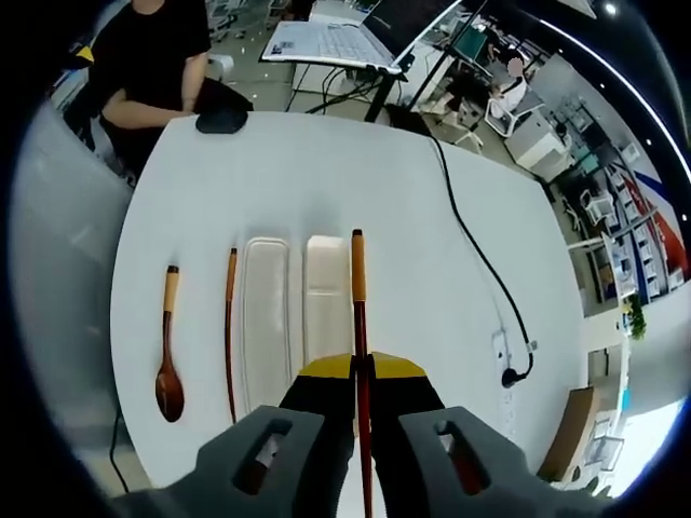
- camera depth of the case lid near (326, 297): 26.0 centimeters
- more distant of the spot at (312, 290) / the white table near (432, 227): The white table near (432, 227)
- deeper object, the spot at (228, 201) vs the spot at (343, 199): The spot at (343, 199)
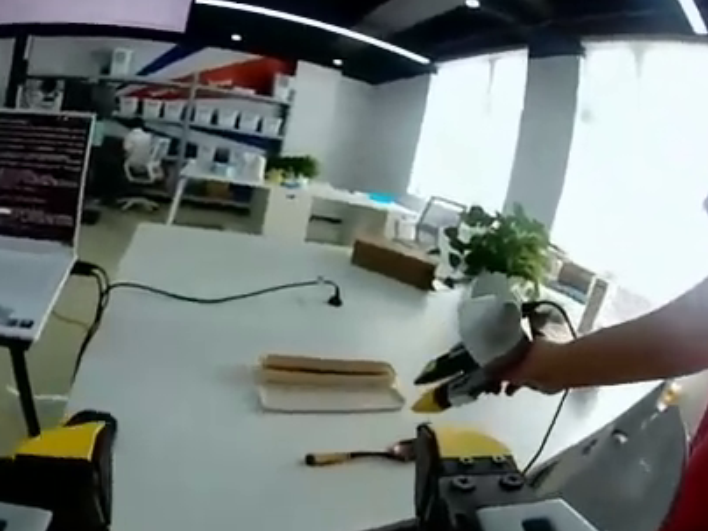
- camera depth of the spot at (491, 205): 368.5 centimeters
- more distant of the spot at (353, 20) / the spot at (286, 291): The spot at (353, 20)
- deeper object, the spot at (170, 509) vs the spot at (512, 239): The spot at (512, 239)
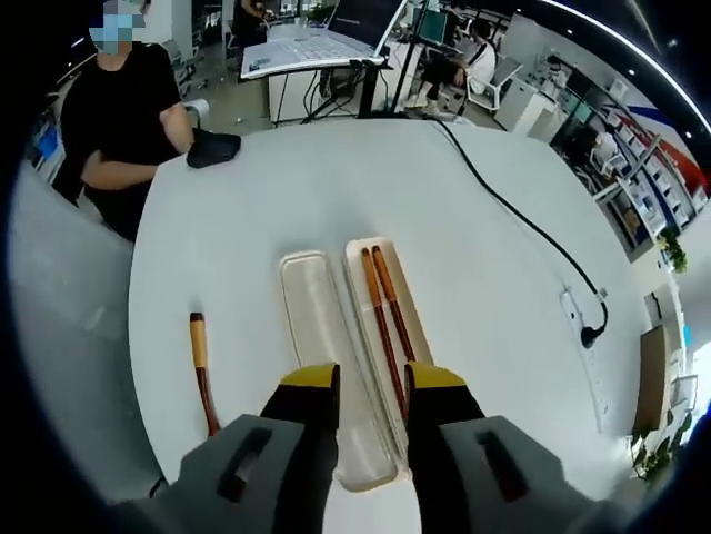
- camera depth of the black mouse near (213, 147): 28.1 centimeters
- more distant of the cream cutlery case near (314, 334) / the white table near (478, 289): The white table
